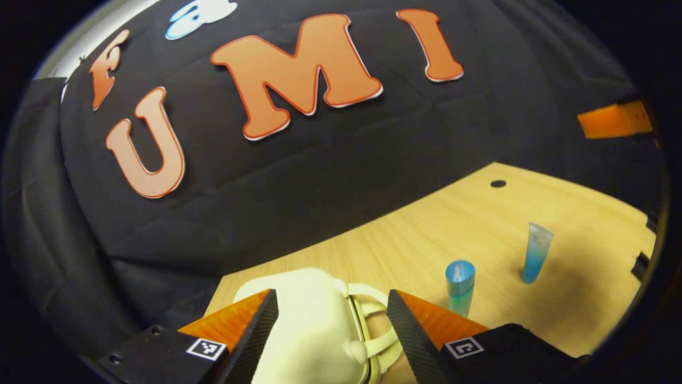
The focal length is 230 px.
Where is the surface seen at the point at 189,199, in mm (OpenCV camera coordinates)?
(-439, 22, 536)

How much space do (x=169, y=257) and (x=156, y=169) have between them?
1.130ft

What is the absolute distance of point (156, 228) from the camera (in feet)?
1.72

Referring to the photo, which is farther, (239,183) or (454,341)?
(239,183)

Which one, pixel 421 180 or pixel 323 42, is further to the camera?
pixel 421 180

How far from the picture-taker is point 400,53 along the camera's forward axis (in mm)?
483

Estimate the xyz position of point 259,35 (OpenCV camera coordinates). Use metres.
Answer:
(-0.205, -0.469, 0.413)

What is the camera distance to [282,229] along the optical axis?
623 millimetres

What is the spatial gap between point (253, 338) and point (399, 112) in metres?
0.61

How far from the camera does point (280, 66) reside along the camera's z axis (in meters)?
0.46

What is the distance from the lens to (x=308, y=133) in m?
0.54

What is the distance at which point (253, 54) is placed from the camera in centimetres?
43.2

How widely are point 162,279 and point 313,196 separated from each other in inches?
25.82

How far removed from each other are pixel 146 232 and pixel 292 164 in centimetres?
56.6

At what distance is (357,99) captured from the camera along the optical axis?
1.722 ft

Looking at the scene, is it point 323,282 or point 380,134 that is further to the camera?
point 380,134

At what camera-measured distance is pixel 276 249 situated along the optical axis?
636 mm

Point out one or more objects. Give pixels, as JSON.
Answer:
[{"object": "small cream suitcase", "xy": [304, 346]}, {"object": "wooden table", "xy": [478, 221]}, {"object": "orange block", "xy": [615, 119]}, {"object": "blue-capped bottle", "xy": [460, 285]}]
